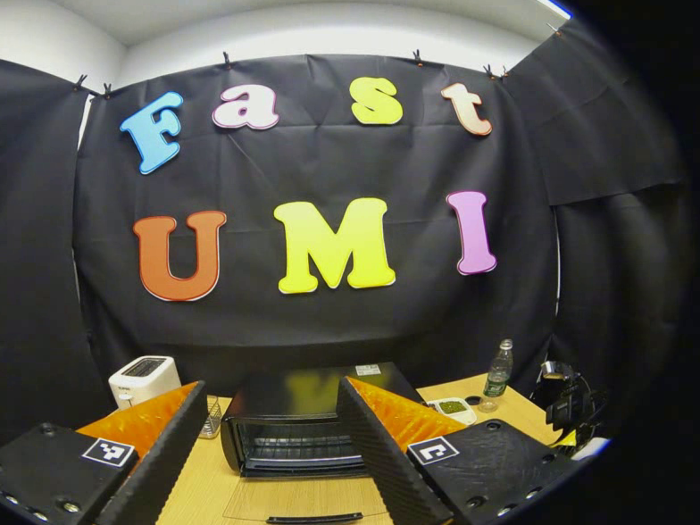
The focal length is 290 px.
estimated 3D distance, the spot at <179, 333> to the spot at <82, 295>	37.8 cm
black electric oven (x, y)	<296, 420>
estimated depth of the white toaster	42.8 cm
